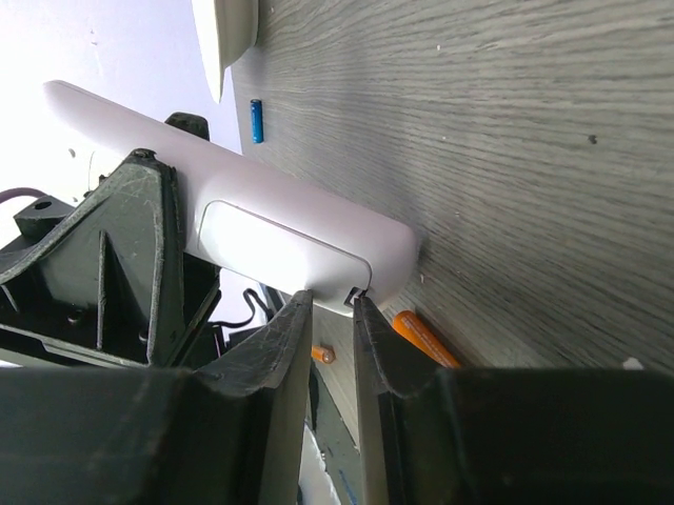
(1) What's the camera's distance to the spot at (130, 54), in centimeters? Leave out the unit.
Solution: 56.3
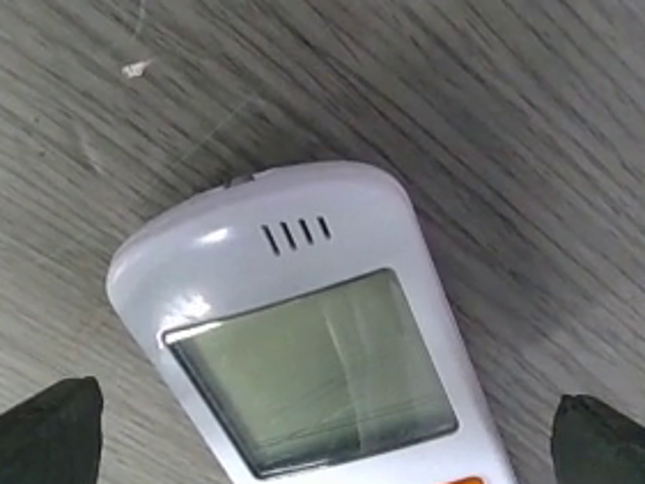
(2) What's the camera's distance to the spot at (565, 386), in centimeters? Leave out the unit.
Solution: 16.8
